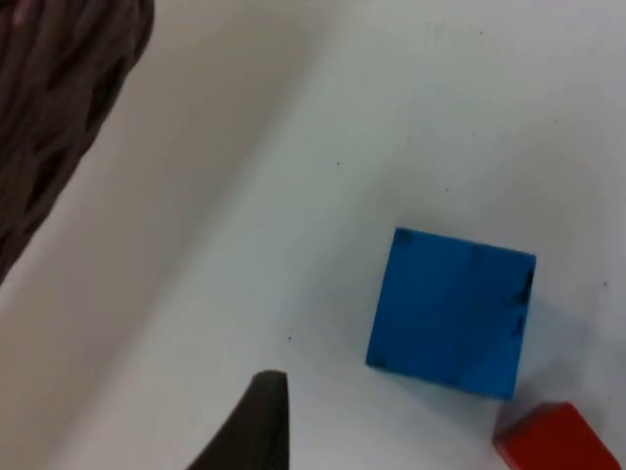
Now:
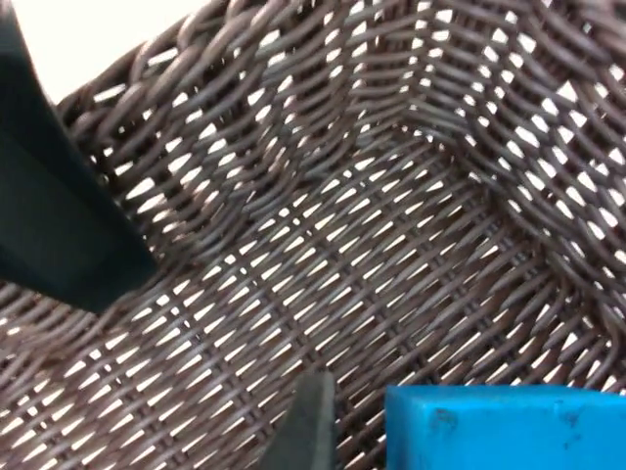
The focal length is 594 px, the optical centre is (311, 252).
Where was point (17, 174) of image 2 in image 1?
out of view
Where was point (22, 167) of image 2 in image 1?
out of view
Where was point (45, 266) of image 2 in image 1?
out of view
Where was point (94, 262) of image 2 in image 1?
out of view
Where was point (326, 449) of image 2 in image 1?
on the gripper
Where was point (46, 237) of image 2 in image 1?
out of view
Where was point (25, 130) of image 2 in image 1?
out of view
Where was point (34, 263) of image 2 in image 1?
out of view
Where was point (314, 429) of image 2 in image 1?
on the gripper
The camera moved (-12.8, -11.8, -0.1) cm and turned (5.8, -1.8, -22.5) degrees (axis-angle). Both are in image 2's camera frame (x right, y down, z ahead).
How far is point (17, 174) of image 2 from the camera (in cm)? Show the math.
Same point in image 1: out of view, so can't triangulate
Estimated depth ≈ 12.1 cm
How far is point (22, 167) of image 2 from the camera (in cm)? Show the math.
Same point in image 1: out of view, so can't triangulate
Estimated depth ≈ 12.1 cm
